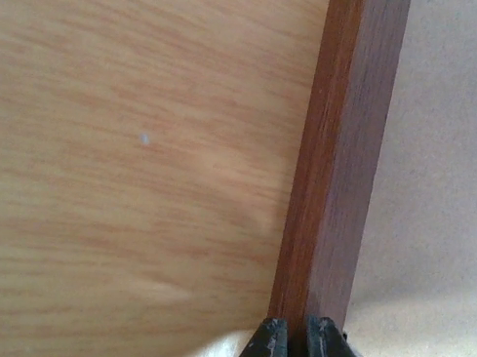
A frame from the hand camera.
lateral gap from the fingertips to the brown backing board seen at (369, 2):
right 18 mm
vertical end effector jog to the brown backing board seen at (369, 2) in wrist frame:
up 76 mm
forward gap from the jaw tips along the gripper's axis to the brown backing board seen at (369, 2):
39 mm
